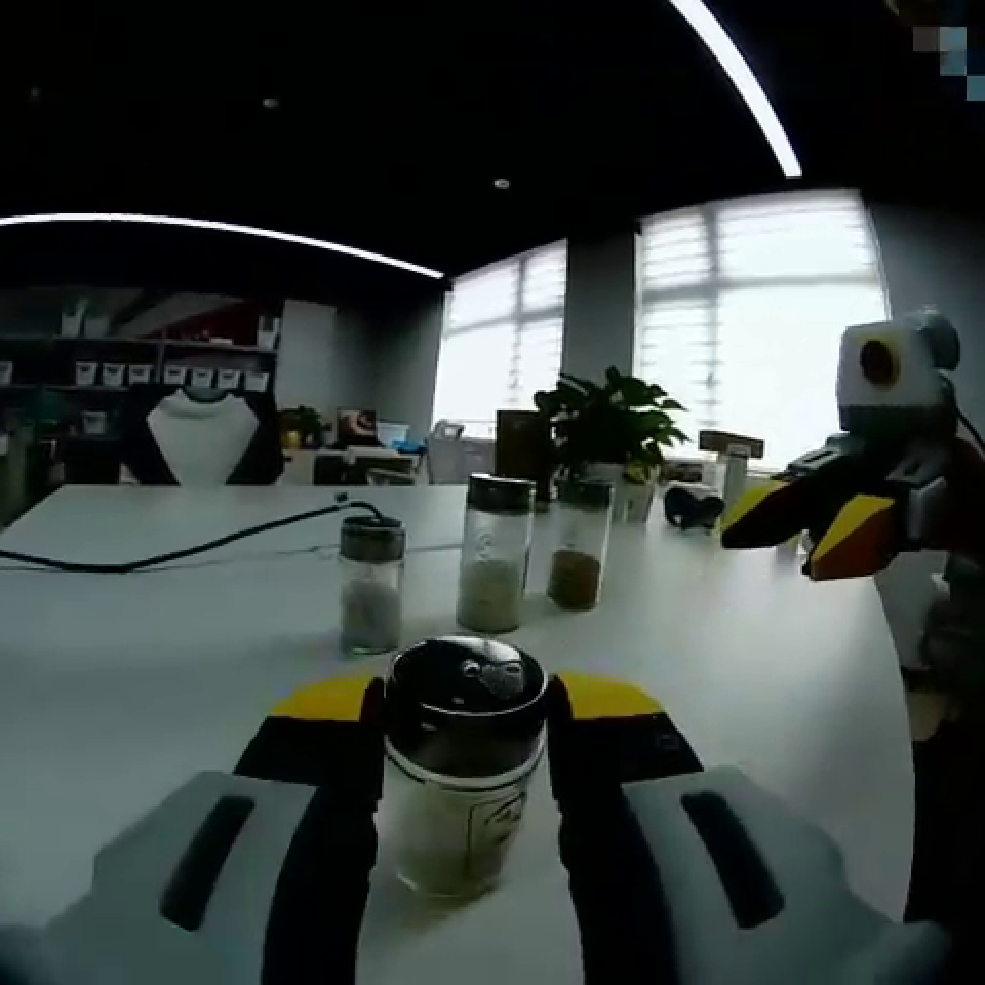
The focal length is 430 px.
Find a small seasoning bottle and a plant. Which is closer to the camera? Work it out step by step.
Small seasoning bottle: at (370, 542), depth: about 27.5 cm
Plant: at (616, 421), depth: about 98.4 cm
Depths: 27.5 < 98.4
Closer: small seasoning bottle
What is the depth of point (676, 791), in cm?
4.9
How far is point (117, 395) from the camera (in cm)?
346.5
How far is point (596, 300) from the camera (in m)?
2.879
